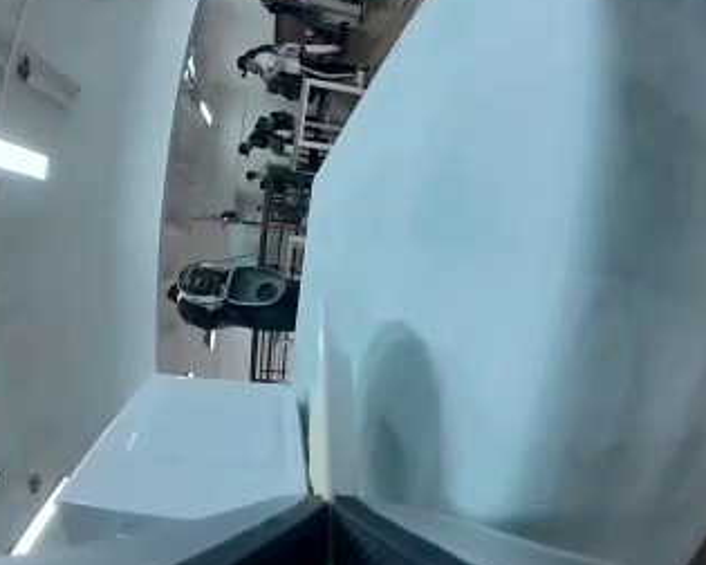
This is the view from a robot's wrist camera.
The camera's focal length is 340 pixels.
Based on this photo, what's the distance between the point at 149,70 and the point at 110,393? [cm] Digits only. 392.6
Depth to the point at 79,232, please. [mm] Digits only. 3277
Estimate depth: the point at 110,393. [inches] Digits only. 137.3
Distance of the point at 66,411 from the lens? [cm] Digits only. 334.0
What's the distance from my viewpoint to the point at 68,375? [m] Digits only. 3.330
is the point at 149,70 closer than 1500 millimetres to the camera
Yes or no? no
